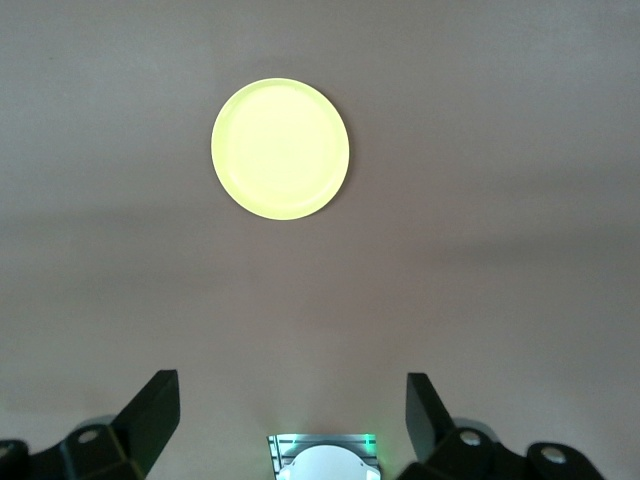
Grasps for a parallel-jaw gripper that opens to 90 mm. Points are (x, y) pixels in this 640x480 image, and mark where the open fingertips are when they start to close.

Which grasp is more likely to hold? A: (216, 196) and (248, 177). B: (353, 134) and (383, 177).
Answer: A

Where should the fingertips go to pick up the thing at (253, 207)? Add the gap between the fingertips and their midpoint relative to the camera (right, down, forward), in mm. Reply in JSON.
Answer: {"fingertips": [[276, 189], [306, 229]], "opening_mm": 70, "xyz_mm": [-44, -45, 551]}

